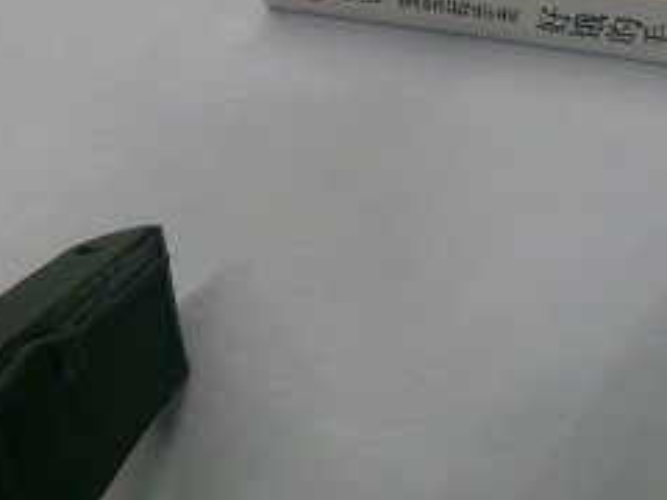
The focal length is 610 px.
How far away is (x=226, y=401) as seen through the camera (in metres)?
0.097

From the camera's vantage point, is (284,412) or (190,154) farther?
(190,154)

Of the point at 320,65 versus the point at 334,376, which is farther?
the point at 320,65

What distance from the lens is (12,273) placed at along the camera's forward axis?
11.1cm

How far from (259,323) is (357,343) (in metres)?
0.016

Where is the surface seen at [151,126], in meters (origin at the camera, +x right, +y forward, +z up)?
(-0.033, 0.121, 0.023)

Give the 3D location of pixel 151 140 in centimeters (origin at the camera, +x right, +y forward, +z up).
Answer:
(-3.3, 11.9, 2.0)

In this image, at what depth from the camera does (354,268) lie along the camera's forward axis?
0.103 m

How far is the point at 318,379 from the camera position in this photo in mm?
97

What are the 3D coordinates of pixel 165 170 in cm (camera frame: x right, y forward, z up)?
(-3.0, 11.6, 1.4)

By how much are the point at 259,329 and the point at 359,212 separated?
26mm

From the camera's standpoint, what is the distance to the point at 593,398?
0.291 feet

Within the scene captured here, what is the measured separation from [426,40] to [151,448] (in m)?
0.090

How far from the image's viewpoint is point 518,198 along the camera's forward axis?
0.343ft

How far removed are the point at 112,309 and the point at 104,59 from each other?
0.073 m

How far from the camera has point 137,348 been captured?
79 millimetres

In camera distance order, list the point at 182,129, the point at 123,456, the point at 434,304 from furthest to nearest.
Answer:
the point at 182,129 → the point at 434,304 → the point at 123,456

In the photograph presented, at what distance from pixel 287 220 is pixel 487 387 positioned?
0.045 metres

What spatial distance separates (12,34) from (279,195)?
68mm

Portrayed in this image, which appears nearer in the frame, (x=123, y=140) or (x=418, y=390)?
(x=418, y=390)

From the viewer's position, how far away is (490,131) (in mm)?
111

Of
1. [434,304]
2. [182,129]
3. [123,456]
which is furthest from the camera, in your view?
[182,129]

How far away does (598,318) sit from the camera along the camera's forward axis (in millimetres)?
94
